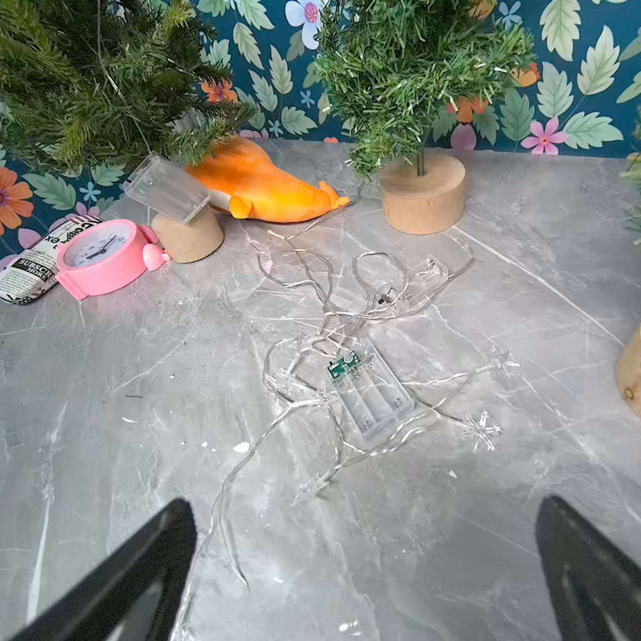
Taken left-right from the claw, the open battery box located at 368,397 is located 9mm to the right.
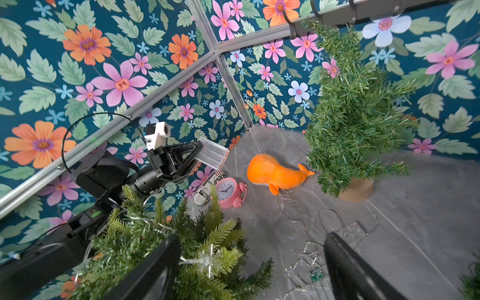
Taken left-right from the claw, the star-shaped light located at 208,259 is located 49mm to the left.
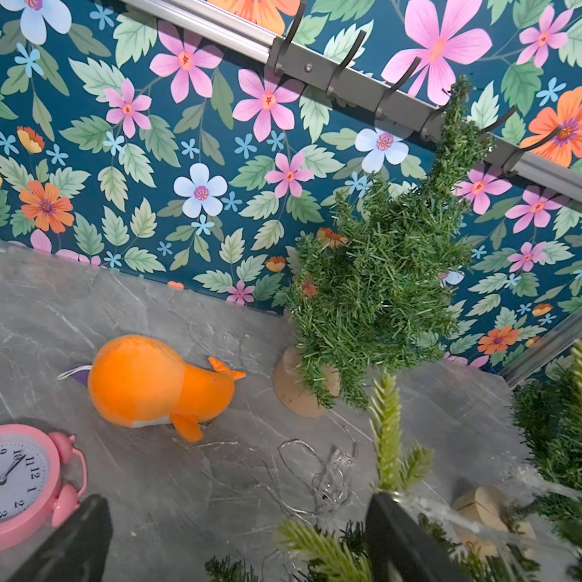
Taken left-right from the claw, the pink alarm clock located at 0,484 is located 240mm to the left.
